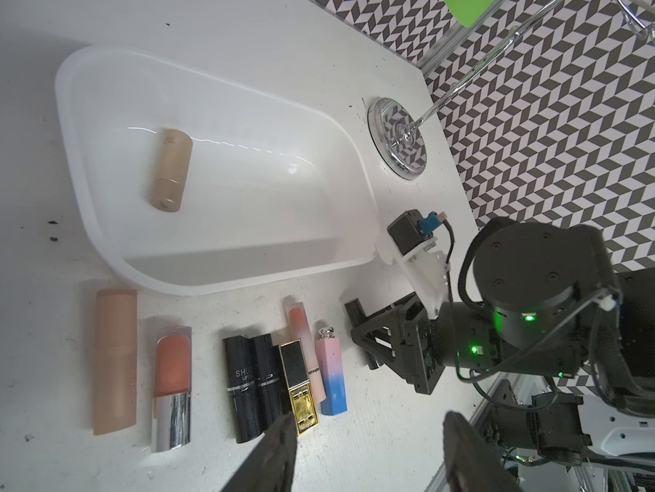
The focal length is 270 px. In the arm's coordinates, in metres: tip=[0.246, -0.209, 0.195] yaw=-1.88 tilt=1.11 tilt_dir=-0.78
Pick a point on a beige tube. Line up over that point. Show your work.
Beige tube: at (116, 303)
Where the gripper would land: (203, 414)
Error right in the image ≈ -0.075 m
Error up in the image ≈ 0.064 m
Image right, in the arm's axes = (cos(yaw), sin(yaw)) = (cos(-1.88), sin(-1.88)) = (-0.304, -0.953)
Image up, in the arm's axes = (-sin(yaw), cos(yaw)) = (0.953, -0.304)
Move = error right × image right + error up × image up = -0.075 × (-0.304, -0.953) + 0.064 × (0.953, -0.304) = (0.084, 0.052) m
New position = tip + move = (0.246, -0.209) + (0.084, 0.052) = (0.330, -0.157) m
Length of the move = √(0.084² + 0.052²) = 0.099 m
Already lined up (within 0.02 m)? 0.099 ≥ 0.02, so no
